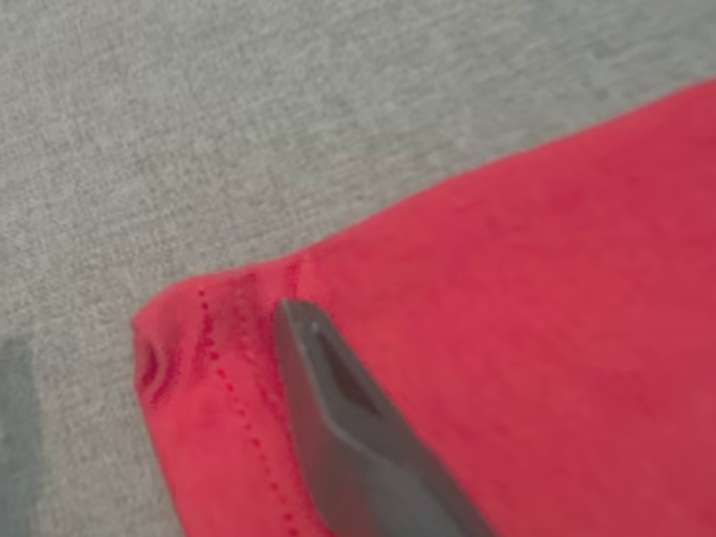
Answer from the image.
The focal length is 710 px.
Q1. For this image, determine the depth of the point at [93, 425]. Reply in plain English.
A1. About 0.093 meters.

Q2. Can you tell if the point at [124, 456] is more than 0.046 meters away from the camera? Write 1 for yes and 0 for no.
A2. 1

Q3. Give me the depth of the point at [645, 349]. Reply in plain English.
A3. Roughly 0.098 meters from the viewpoint.

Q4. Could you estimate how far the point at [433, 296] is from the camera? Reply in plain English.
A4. The depth is 0.103 meters.

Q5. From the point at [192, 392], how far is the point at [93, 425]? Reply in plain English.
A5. It's about 0.015 meters.

